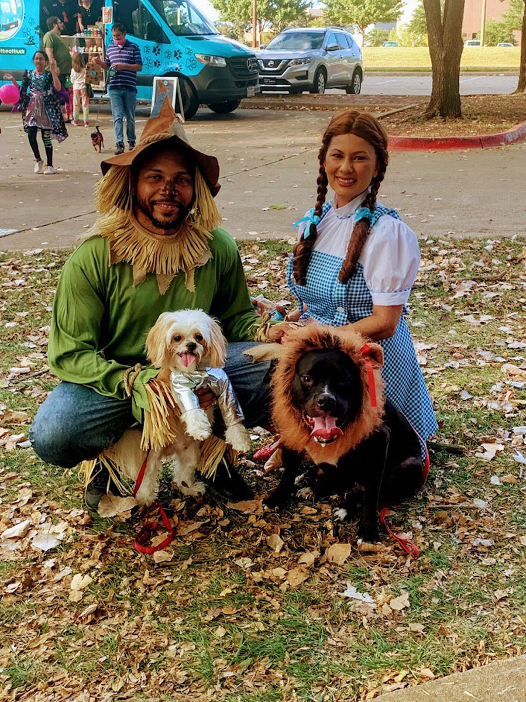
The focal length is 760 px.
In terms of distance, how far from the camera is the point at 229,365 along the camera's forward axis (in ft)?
11.4

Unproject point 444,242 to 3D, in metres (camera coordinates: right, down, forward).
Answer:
(1.82, -1.09, 7.65)

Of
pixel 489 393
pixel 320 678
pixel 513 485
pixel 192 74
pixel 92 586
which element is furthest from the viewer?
pixel 192 74

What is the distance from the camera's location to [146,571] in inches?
127

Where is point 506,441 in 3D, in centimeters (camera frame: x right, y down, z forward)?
(137, 51, 431)

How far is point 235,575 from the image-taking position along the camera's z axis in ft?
10.5

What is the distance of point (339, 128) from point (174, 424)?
1.45m

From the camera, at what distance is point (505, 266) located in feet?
23.2

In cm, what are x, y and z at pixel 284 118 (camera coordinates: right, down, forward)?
(53, -573, 1881)

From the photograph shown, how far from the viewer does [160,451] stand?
3.42 metres

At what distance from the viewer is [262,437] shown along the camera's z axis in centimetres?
454

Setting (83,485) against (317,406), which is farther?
(83,485)

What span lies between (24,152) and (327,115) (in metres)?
7.91

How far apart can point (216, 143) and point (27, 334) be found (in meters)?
9.65

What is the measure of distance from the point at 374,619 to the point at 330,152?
6.40 feet

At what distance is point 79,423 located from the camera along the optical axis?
320 cm

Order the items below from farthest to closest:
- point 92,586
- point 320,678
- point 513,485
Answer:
point 513,485 > point 92,586 > point 320,678

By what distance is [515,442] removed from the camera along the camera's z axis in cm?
429

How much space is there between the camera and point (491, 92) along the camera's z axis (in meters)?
25.8

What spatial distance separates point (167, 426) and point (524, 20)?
22628mm

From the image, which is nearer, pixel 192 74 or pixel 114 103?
pixel 114 103

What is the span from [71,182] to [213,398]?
8.88 m
